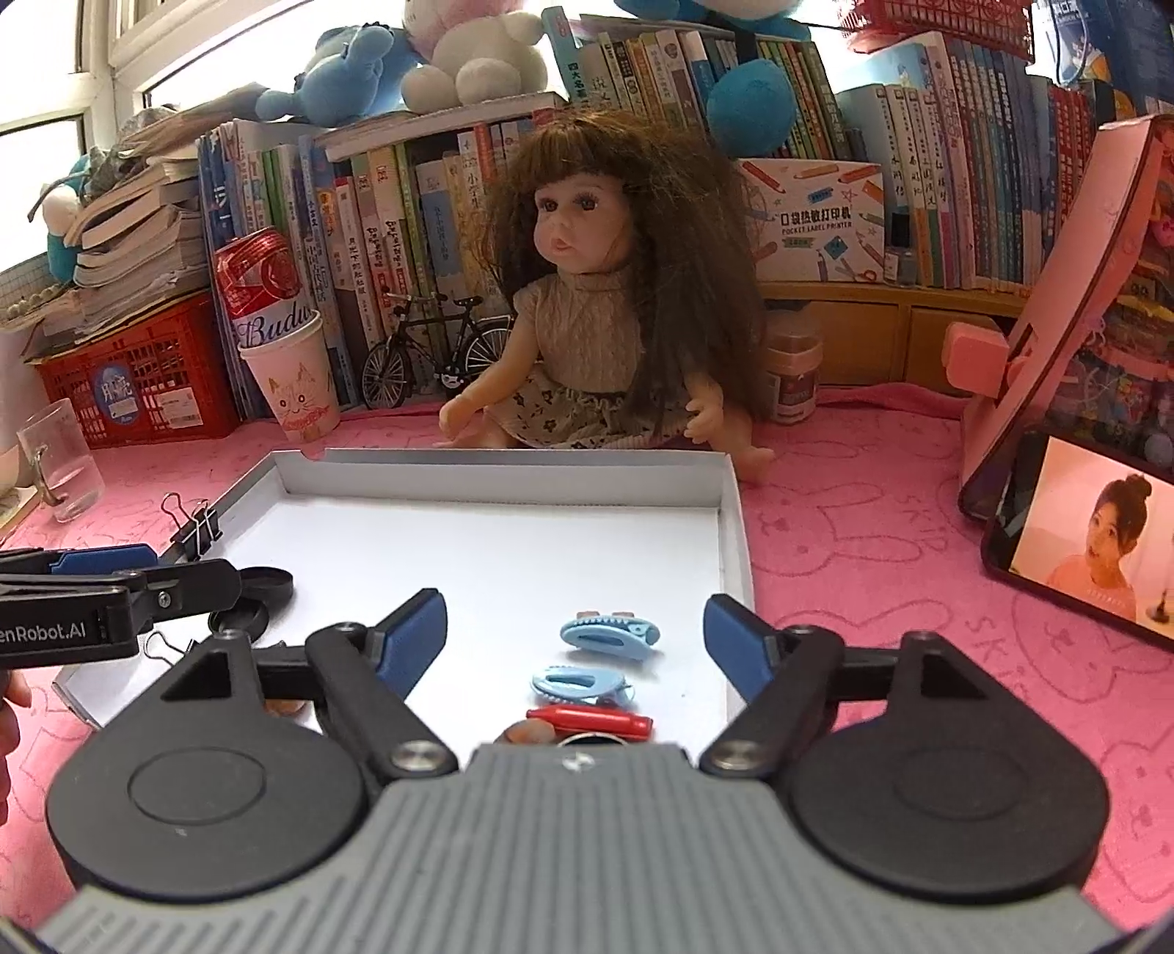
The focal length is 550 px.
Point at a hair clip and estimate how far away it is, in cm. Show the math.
Location: (617, 634)
Endpoints: (566, 623), (656, 642)
Apparent span = sqrt((656 - 566)**2 + (642 - 623)**2) = 92 px
Actual span ~ 3.7 cm
Distance = focal length * actual span / apparent span = 550 * 3.7 / 92 = 22.1 cm
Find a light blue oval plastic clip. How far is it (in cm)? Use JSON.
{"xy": [564, 684], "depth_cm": 19.8}
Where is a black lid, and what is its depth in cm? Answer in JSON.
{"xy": [899, 240], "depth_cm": 35.4}
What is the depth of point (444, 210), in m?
0.429
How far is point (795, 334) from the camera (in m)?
0.353
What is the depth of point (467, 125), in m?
0.374
